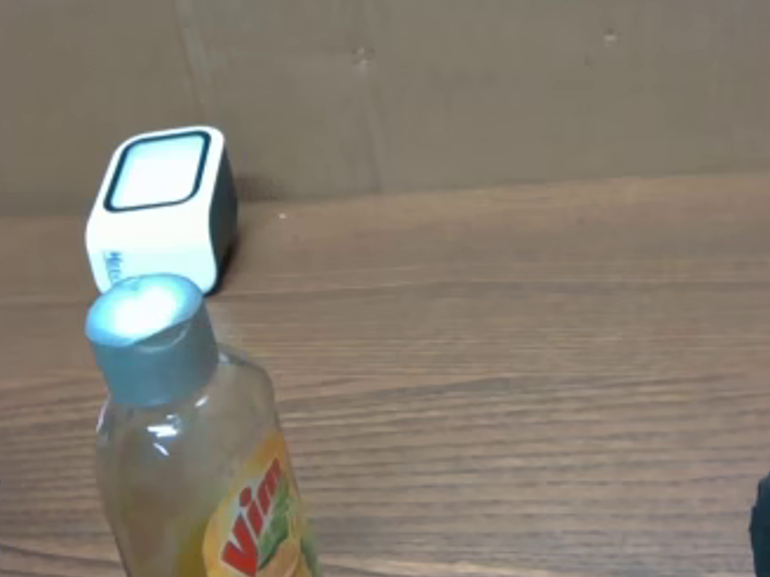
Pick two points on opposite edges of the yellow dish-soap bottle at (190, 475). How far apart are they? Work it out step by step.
Physical span ~ 5.3 cm
Edge pixels: (104, 501), (285, 448)
Span in the image = sqrt((285 - 104)**2 + (501 - 448)**2) = 189 px
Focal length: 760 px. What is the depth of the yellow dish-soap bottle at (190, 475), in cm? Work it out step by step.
Distance = focal length * physical span / span in the image = 760 * 5.3 / 189 = 21.3 cm
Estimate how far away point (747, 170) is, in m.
0.592
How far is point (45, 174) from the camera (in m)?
0.734
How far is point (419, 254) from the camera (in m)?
0.550
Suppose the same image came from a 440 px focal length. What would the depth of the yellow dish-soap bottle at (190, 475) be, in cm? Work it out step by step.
Distance = focal length * physical span / span in the image = 440 * 5.3 / 189 = 12.3 cm
